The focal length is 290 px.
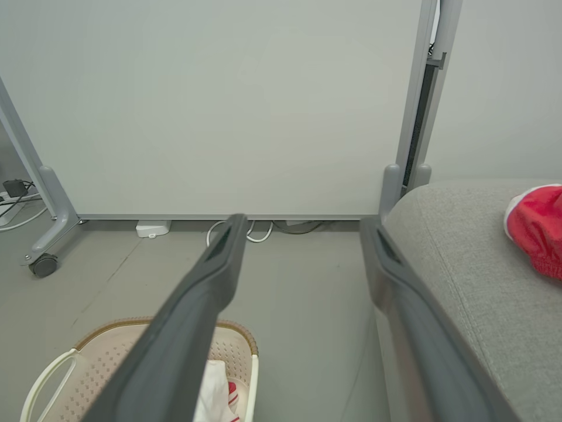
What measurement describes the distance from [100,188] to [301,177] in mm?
575

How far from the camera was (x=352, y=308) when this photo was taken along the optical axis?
65.2 centimetres

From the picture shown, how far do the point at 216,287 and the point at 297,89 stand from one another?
630 millimetres

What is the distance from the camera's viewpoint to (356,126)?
2.198 feet

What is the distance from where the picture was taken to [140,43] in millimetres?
618

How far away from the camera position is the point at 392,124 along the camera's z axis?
65.7 centimetres

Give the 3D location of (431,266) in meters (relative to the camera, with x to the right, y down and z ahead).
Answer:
(0.173, 0.065, 0.313)

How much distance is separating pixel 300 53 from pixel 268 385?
2.181 feet

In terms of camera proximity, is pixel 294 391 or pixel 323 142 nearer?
pixel 294 391

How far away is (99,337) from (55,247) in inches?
23.41

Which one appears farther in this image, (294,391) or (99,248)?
(99,248)

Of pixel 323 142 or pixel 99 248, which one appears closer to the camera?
pixel 323 142

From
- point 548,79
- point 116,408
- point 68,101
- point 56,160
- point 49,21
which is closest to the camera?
point 116,408

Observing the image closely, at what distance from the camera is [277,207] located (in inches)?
32.55

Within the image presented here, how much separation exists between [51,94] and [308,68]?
2.021 ft

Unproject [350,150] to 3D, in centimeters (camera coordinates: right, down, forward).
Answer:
(17.4, -15.2, 70.6)

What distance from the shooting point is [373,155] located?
70.5 cm

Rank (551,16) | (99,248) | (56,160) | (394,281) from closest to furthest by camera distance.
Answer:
(394,281) < (551,16) < (56,160) < (99,248)

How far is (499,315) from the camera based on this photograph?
0.23 m

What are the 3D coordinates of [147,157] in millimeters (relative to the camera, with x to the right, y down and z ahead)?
(-351, -141, 774)

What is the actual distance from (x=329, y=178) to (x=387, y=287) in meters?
0.70

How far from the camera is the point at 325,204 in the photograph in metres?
0.81

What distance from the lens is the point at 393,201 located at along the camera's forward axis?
0.77 meters
